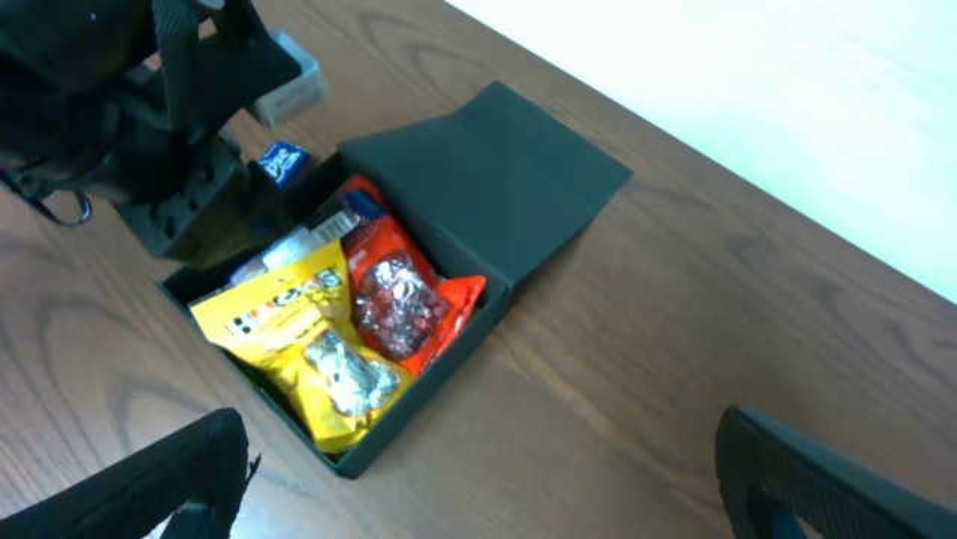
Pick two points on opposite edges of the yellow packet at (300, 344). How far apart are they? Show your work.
Real size ≈ 14.1 cm
Endpoints: (263, 274), (355, 444)
Apparent size = √((355 − 263)² + (444 − 274)²) = 193 px
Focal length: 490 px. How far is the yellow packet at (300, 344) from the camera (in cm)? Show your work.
Depth = focal length × real size ÷ apparent size = 490 × 14.1 ÷ 193 = 35.8 cm
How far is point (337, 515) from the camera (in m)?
0.369
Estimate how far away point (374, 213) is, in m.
0.403
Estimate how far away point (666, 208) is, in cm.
52.8
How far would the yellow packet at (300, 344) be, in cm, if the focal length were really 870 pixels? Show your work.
Depth = focal length × real size ÷ apparent size = 870 × 14.1 ÷ 193 = 63.6 cm
